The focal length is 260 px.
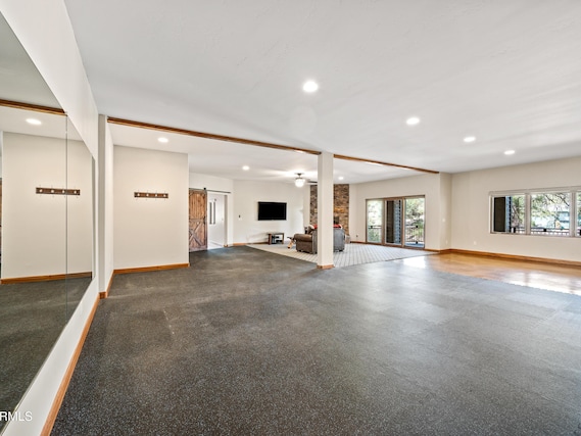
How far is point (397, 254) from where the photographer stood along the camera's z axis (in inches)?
331

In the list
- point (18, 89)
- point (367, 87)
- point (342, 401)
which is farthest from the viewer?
point (367, 87)

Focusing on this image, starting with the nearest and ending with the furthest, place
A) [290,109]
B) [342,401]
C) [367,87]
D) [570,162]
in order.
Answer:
[342,401] < [367,87] < [290,109] < [570,162]

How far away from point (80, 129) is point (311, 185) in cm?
1014

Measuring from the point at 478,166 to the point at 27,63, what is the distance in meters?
9.68

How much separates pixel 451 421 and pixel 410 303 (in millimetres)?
2263

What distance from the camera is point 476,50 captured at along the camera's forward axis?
2432 millimetres

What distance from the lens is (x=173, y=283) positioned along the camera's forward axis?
4.71 m

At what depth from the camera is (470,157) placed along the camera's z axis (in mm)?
6785

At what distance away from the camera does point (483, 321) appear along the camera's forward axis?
3176 millimetres

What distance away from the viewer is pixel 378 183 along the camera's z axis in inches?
442

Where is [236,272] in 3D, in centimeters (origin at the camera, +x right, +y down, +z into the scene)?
(-119, 118, 574)

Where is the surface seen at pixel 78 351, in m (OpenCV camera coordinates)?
(-1.87, 1.18, 2.29)

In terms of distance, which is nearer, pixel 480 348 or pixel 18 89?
pixel 18 89

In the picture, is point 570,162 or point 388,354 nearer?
point 388,354

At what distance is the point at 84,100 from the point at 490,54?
4.00 m

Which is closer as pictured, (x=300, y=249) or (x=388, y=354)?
(x=388, y=354)

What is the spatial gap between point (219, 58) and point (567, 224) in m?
9.15

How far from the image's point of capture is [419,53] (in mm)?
2487

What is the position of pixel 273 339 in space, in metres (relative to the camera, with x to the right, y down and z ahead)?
(-0.18, 1.22, 2.65)

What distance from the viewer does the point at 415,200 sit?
1020 centimetres

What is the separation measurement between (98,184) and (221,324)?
2628 mm

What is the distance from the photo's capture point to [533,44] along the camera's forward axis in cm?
235
